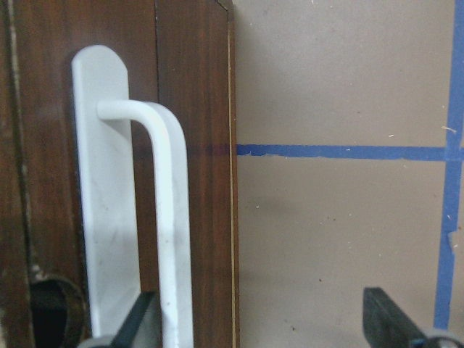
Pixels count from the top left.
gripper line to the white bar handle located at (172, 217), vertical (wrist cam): 46 mm up
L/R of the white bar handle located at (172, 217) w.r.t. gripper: left
